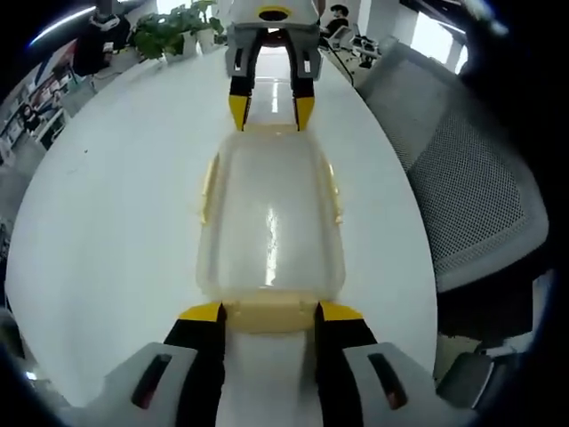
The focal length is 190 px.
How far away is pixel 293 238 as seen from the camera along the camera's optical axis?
0.455ft

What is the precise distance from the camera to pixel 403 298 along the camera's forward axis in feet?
0.432

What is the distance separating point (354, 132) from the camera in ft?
0.778

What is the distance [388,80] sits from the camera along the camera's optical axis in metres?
0.268

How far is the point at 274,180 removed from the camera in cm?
16.2

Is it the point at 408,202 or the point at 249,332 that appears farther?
the point at 408,202

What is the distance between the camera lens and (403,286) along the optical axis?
0.451 ft

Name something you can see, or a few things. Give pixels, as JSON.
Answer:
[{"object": "white table", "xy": [107, 213]}]

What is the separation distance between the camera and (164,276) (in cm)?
13.7

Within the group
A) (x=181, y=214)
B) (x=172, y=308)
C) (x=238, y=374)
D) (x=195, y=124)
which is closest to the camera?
(x=238, y=374)

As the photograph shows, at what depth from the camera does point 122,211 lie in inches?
6.48

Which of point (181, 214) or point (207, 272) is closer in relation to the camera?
point (207, 272)

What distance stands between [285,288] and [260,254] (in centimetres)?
3.0

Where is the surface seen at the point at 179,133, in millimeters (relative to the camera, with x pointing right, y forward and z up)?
(-141, 225, 117)

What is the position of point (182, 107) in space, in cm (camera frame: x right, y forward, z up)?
(-16.9, 26.5, 19.3)

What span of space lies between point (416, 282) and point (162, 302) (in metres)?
0.235

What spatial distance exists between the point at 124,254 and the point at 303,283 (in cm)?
17.6

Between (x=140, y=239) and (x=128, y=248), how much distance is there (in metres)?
0.018
